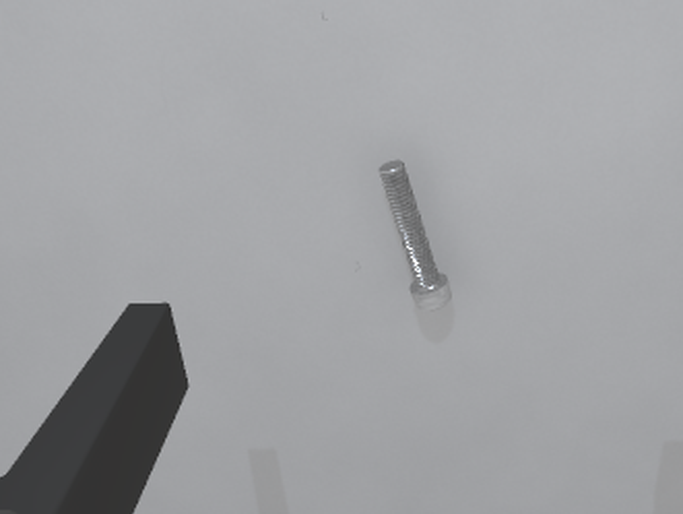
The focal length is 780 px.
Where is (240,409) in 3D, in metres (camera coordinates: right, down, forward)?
(-0.022, 0.034, 0.179)

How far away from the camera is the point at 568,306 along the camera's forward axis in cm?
15.5

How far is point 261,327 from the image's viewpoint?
0.167 meters

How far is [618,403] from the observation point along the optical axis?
0.165 meters

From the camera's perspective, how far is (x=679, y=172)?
0.138 meters

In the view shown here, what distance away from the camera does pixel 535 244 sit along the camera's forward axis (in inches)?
5.88

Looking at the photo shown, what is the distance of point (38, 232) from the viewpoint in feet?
0.534

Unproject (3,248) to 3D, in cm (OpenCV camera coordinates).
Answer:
(-6.6, -0.1, 16.6)

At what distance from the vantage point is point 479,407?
17.0 cm

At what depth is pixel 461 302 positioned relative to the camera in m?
0.158
